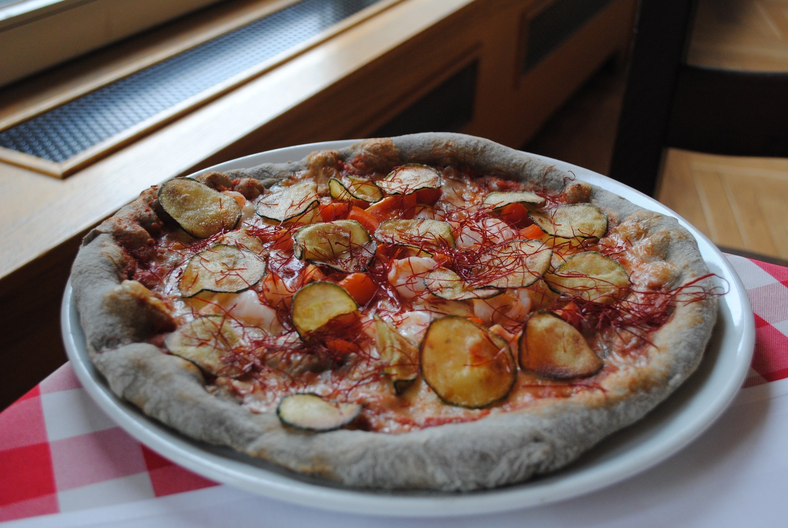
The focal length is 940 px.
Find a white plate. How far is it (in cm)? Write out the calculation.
Location: (535, 492)
Edge pixels: (100, 406), (743, 378)
Apparent size = √((743 - 100)² + (406 - 378)²) = 644 px
Real size ≈ 25.4 cm
Distance from the camera = focal length · real size / apparent size = 940 · 25.4 / 644 = 37.1 cm
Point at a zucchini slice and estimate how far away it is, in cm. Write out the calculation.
Location: (467, 363)
Edge pixels: (426, 334), (508, 393)
Apparent size = √((508 - 426)² + (393 - 334)²) = 101 px
Real size ≈ 4.4 cm
Distance from the camera = focal length · real size / apparent size = 940 · 4.4 / 101 = 41.0 cm
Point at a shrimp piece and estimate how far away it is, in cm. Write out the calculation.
Location: (484, 233)
Edge pixels: (455, 237), (514, 229)
Apparent size = √((514 - 455)² + (237 - 229)²) = 60 px
Real size ≈ 3.2 cm
Distance from the camera = focal length · real size / apparent size = 940 · 3.2 / 60 = 50.1 cm
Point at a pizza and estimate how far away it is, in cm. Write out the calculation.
Location: (397, 313)
Edge pixels: (76, 304), (714, 318)
Apparent size = √((714 - 76)² + (318 - 304)²) = 638 px
Real size ≈ 30.3 cm
Distance from the camera = focal length · real size / apparent size = 940 · 30.3 / 638 = 44.6 cm
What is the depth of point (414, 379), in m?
0.41
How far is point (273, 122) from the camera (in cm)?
67.5
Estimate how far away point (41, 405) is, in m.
0.41
